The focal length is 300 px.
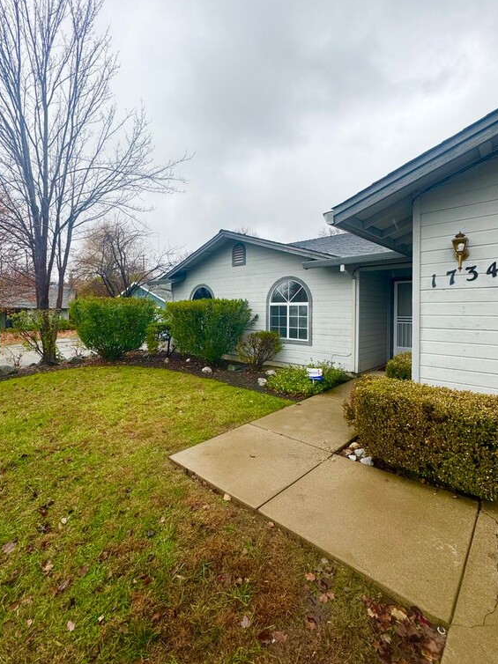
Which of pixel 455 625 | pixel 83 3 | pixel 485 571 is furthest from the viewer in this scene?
pixel 83 3

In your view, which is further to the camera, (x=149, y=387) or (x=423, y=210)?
(x=149, y=387)

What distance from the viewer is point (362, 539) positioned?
2.48 meters

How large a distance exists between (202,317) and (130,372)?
2.52 meters

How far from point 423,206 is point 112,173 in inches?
416

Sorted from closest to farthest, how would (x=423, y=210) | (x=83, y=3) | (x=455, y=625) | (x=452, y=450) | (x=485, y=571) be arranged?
(x=455, y=625), (x=485, y=571), (x=452, y=450), (x=423, y=210), (x=83, y=3)

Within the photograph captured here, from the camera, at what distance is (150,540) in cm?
244

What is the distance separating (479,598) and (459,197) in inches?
142

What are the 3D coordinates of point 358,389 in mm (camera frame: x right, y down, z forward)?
(1292, 668, 3686)

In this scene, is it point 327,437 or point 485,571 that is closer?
point 485,571

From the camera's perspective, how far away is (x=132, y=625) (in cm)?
182

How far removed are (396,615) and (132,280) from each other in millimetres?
20258

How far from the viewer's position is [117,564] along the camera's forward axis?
7.26 feet

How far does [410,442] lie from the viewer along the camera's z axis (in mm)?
3209

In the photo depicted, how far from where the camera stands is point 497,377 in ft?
11.0

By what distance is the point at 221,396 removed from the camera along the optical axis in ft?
20.3

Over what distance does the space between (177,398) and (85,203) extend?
853cm

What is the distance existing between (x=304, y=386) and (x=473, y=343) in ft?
11.7

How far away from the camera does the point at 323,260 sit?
7424mm

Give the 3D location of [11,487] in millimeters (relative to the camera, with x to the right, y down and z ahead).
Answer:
(-2474, 1595, 3108)

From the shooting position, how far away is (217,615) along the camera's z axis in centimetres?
190

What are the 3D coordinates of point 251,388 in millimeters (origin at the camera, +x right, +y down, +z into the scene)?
(37, 1255, 6913)

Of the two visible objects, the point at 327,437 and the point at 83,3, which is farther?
the point at 83,3
